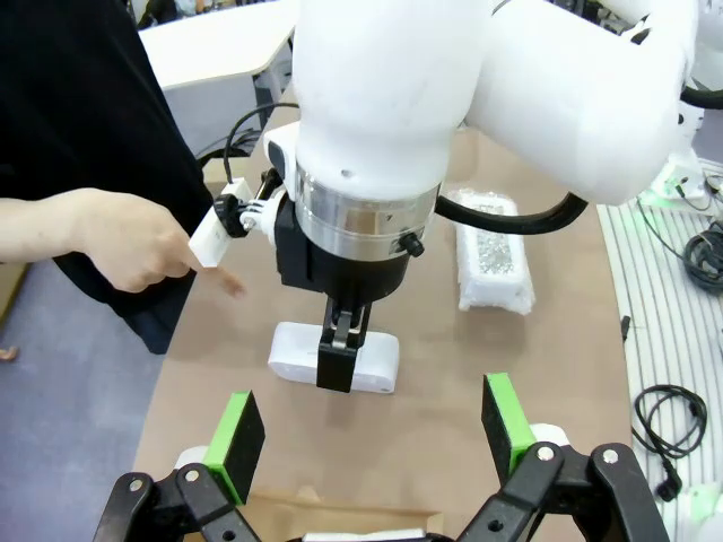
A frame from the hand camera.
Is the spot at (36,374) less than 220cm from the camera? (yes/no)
Yes.
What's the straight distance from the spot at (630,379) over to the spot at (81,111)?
90cm.
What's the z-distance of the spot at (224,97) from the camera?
249cm.
